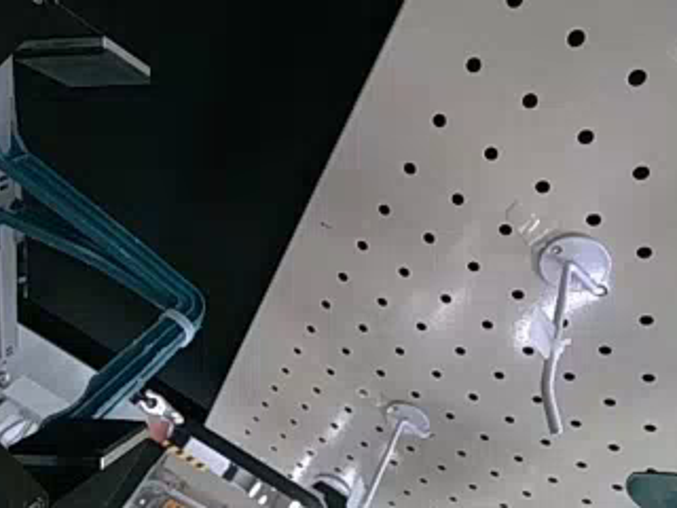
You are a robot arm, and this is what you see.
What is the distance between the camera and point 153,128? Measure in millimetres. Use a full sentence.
The range from the camera to point 153,128 is 297mm.
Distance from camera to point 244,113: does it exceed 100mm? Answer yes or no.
yes
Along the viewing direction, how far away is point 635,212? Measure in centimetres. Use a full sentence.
Relative to the camera, point 635,212 sits at a depth of 20.0cm.
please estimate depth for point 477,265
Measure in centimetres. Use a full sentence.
The z-distance from the camera to point 477,265 is 24.7cm.
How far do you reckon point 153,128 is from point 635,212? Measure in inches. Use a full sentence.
Point 635,212 lies at a distance from point 153,128 of about 10.9in.
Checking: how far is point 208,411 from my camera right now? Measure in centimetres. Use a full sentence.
Point 208,411 sits 46.2cm from the camera.
